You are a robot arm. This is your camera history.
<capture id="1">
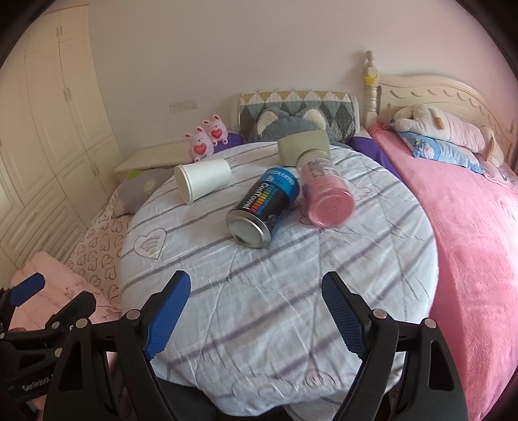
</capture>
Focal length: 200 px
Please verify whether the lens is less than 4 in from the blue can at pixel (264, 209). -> no
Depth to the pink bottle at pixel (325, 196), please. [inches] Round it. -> 9 in
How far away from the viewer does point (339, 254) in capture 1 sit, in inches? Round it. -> 9 in
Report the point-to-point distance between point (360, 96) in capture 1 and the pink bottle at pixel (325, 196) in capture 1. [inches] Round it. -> 47 in
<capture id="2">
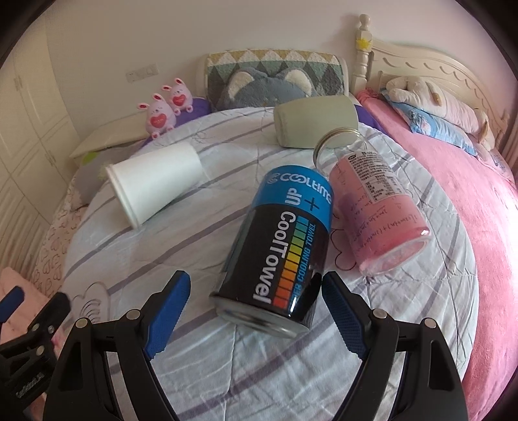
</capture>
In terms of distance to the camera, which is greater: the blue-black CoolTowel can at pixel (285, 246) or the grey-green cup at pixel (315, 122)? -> the grey-green cup
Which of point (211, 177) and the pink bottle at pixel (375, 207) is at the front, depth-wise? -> the pink bottle at pixel (375, 207)
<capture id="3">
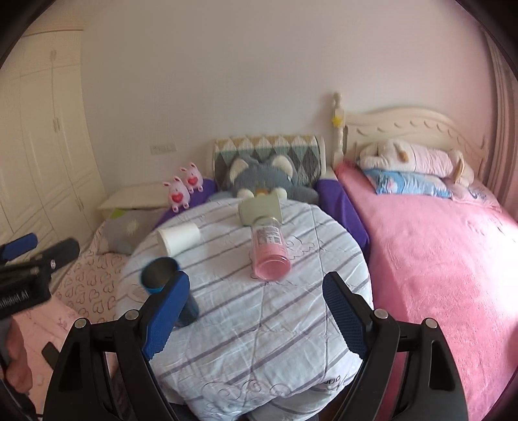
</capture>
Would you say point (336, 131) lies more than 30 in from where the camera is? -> yes
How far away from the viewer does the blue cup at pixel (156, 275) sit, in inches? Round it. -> 11 in
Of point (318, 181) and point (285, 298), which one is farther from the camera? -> point (318, 181)
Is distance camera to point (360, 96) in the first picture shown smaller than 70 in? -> yes
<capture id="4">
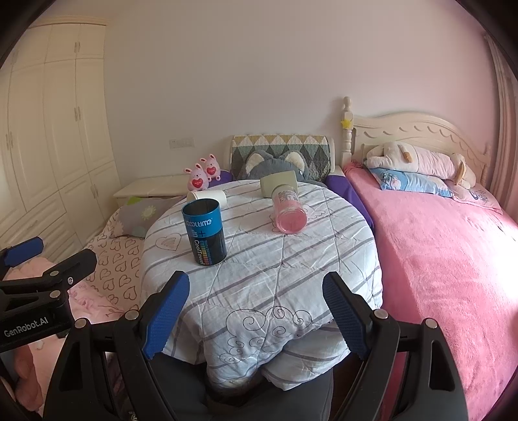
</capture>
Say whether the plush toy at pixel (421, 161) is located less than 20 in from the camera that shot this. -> no
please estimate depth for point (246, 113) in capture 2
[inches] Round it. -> 13 in
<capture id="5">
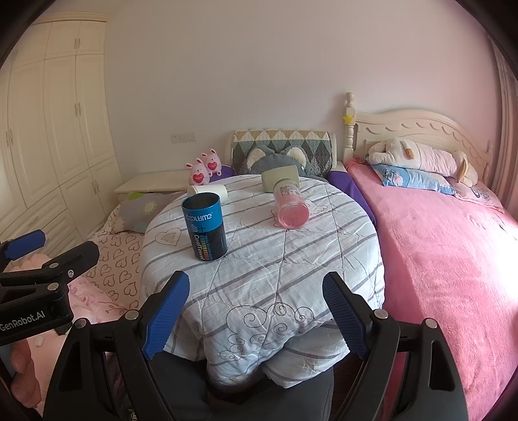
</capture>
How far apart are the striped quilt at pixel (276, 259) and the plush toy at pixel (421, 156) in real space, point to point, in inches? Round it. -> 52 in
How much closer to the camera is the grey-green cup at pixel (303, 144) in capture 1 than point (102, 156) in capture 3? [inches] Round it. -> 46 in
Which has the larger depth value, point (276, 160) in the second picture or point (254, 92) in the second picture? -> point (254, 92) in the second picture
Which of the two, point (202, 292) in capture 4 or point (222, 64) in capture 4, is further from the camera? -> point (222, 64) in capture 4
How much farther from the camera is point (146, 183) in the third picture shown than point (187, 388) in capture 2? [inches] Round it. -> 61 in
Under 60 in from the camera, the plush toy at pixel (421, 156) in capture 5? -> yes
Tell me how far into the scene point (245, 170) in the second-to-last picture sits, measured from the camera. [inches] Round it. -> 49 in
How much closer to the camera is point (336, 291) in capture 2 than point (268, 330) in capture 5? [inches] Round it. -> 7 in
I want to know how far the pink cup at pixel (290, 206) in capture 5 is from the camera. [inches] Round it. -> 16 in
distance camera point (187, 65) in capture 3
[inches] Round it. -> 41 in
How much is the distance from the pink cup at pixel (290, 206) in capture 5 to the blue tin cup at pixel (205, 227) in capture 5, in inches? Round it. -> 7 in
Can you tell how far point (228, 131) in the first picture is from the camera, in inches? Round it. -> 43 in
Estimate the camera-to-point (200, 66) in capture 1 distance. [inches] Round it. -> 41 in
